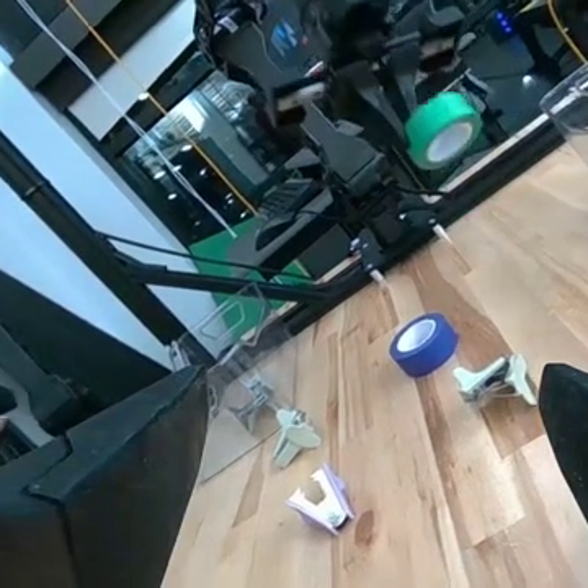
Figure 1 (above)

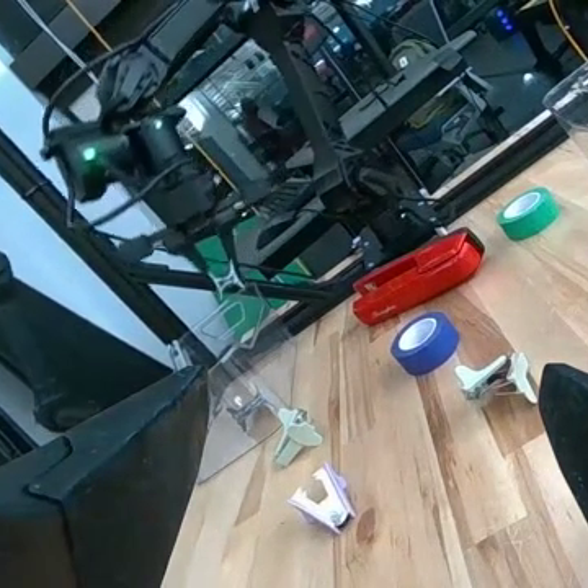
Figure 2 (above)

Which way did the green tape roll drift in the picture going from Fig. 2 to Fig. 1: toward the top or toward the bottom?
toward the top
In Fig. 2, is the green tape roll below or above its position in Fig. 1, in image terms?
below
